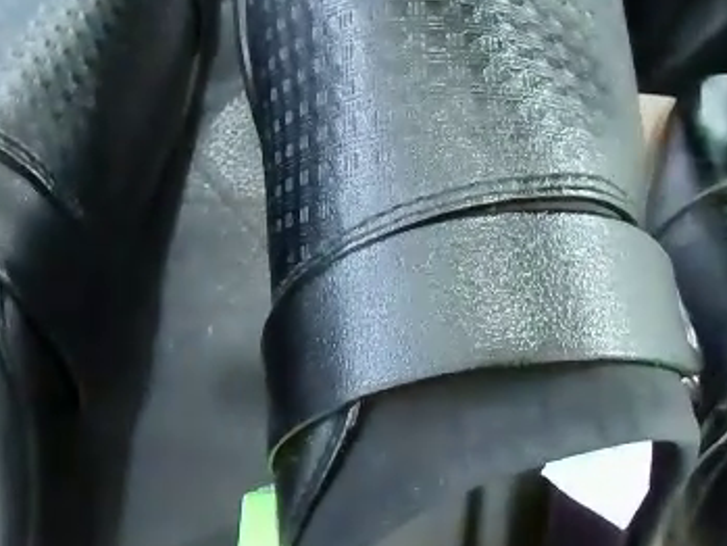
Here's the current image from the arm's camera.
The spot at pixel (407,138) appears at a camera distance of 4.6 inches.
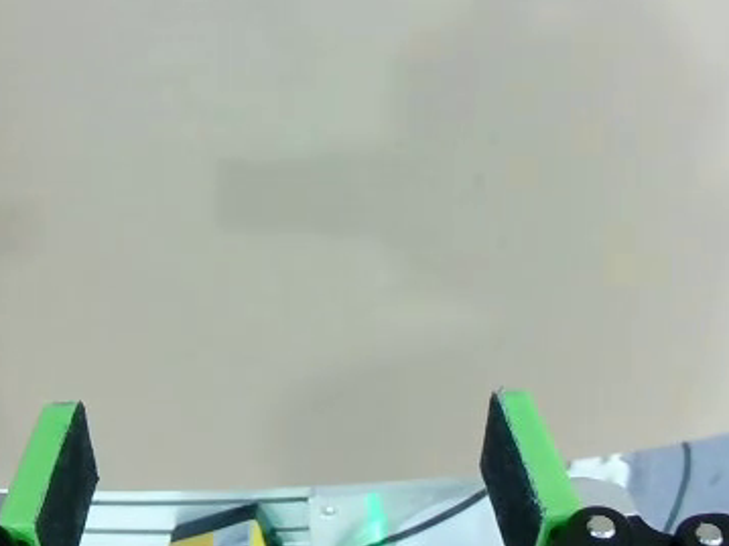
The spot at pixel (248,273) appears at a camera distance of 12.1 inches.
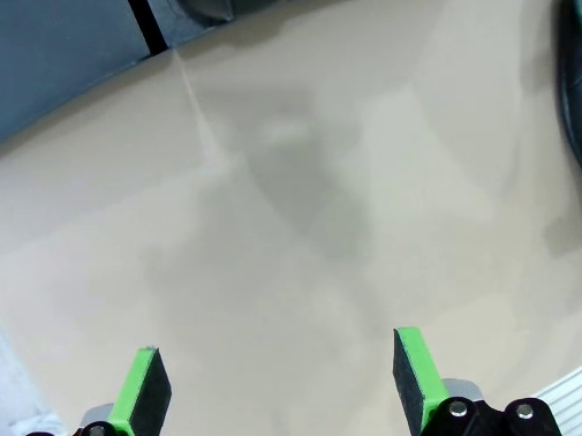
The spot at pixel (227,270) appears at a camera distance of 11.5 inches.
